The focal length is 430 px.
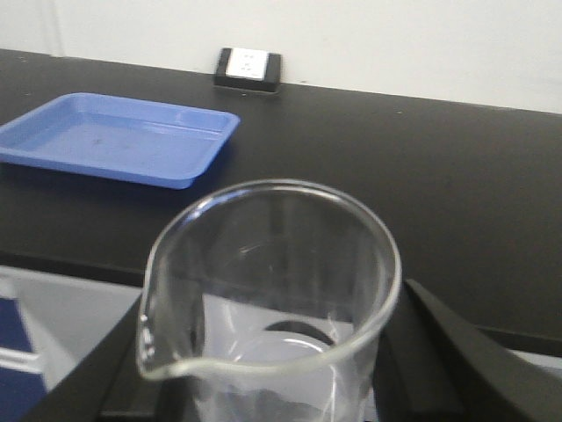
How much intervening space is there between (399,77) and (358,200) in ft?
1.869

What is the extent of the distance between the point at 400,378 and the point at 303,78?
105.0 centimetres

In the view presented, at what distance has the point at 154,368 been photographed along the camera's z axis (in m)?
0.080

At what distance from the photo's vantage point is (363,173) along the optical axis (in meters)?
0.683

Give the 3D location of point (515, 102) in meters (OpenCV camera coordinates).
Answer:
(0.550, -0.223, 1.032)

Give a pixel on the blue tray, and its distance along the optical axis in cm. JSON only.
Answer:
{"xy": [115, 138], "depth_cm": 72.2}

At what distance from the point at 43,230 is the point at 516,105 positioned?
1.016m

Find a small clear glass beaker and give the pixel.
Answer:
(262, 264)

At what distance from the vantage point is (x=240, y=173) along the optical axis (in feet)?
2.129

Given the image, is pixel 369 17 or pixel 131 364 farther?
pixel 369 17

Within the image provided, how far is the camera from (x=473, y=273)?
491 millimetres

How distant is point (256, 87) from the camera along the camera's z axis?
101.1cm

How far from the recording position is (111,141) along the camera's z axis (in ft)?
2.333

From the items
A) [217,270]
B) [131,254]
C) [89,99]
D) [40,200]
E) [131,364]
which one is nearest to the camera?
[131,364]

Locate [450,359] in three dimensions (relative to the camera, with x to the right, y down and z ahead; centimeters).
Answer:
(3.2, 3.0, 8.2)

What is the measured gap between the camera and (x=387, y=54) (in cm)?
102.1

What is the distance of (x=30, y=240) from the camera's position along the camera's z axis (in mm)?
484

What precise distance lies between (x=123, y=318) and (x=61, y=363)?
635 millimetres
